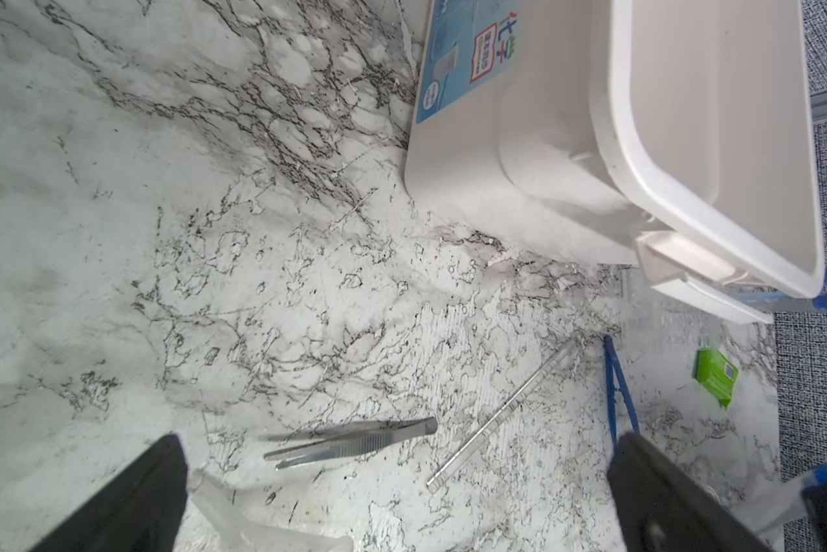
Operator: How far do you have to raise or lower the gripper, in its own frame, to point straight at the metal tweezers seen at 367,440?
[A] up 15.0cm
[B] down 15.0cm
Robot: B
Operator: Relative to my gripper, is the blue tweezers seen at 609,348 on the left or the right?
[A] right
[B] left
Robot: A
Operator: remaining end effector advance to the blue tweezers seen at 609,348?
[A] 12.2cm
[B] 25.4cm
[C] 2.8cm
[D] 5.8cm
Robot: B
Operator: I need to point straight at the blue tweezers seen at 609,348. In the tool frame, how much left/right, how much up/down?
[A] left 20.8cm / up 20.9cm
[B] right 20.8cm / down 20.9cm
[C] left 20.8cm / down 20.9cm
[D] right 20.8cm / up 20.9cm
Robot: B
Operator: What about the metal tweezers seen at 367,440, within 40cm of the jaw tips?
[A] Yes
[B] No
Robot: A
